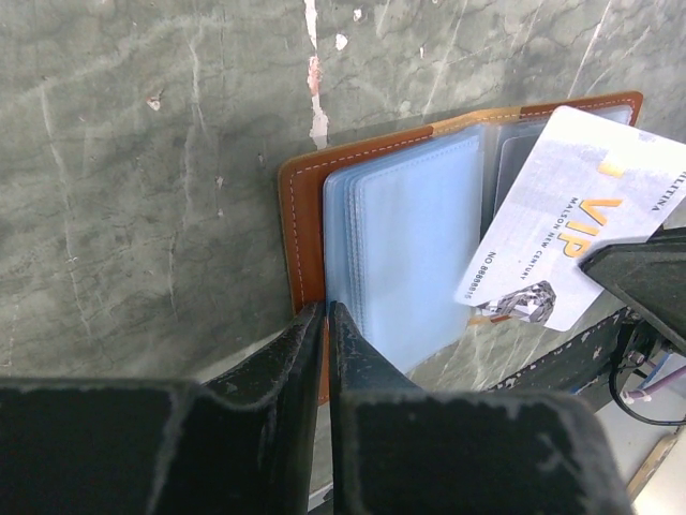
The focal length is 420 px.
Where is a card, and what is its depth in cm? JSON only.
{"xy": [598, 182], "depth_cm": 14.2}
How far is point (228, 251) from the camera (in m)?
0.127
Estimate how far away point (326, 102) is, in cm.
12.4
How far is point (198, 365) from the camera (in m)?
0.138
